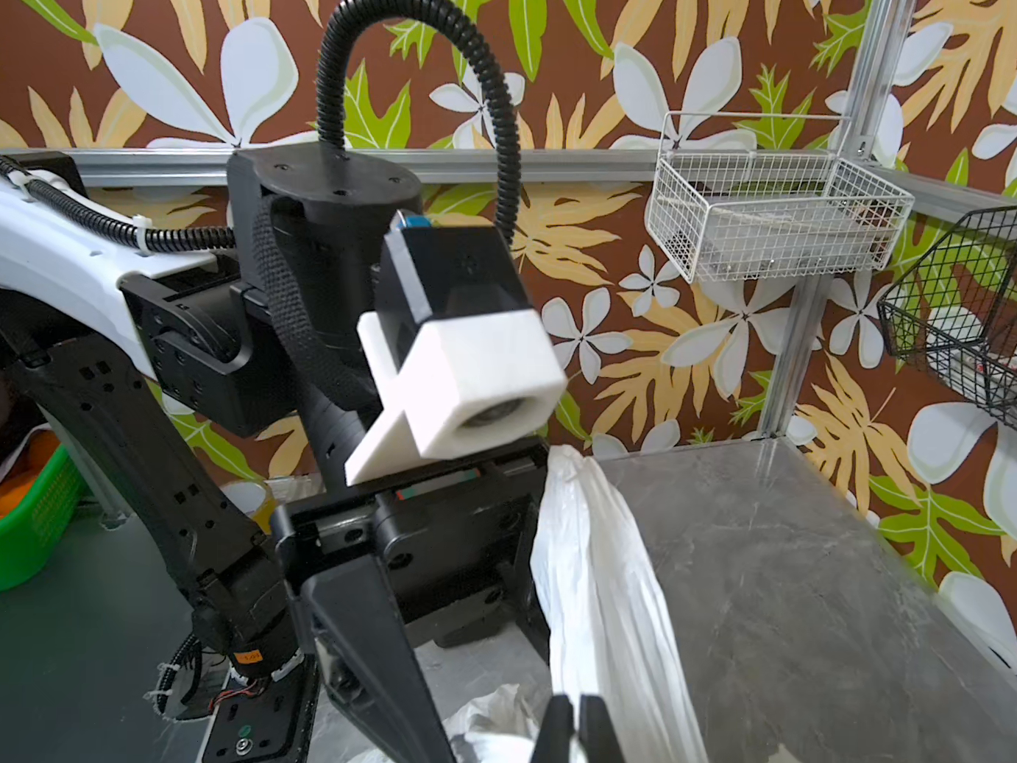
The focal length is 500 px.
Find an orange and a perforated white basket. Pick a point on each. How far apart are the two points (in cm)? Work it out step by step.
Orange: at (7, 498), depth ~ 59.9 cm
Perforated white basket: at (777, 231), depth ~ 55.9 cm
Offset across the image ~ 96.0 cm
Depth offset = 59.9 - 55.9 = 4.0 cm
Total distance = sqrt(offset across the image**2 + depth offset**2) = sqrt(96.0**2 + 4.0**2) = 96.1 cm
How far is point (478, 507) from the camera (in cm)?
17.0
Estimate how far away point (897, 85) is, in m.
0.614
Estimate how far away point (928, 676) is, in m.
0.527
